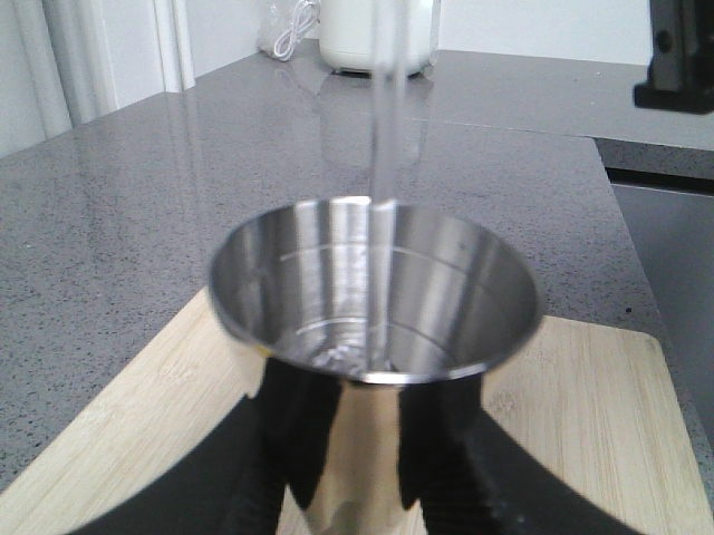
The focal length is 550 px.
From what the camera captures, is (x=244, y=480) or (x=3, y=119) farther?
(x=3, y=119)

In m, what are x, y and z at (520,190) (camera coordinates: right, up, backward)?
(0.168, 0.057, -0.570)

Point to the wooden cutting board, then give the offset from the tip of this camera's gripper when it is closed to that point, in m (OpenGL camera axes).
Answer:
(602, 402), offset (0.124, -0.046, -0.163)

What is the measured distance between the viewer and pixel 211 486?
70 mm

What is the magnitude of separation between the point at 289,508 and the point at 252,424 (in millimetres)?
140

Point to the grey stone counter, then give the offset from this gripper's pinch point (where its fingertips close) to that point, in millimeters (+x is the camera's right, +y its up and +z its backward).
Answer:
(113, 223), offset (-205, 51, -349)

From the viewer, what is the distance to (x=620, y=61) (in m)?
1.21

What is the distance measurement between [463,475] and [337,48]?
97.7cm

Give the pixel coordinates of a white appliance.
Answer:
[374, 33]

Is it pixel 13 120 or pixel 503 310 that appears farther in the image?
pixel 13 120

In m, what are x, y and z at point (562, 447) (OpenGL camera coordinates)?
(0.094, -0.093, -0.253)

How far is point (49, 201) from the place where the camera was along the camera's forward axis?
19.64 inches

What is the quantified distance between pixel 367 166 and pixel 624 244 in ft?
0.89

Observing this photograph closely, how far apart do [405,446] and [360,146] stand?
0.62 metres

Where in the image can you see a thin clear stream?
[382, 112]

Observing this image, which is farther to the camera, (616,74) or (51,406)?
(616,74)

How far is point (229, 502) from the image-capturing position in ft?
0.22

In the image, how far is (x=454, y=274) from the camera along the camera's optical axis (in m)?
0.09

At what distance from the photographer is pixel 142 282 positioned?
390 mm

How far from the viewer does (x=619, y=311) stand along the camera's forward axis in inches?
15.11

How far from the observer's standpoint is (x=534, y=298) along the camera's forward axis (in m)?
0.07

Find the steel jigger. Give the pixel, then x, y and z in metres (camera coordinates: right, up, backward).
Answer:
[374, 290], at (0.003, -0.008, -0.100)
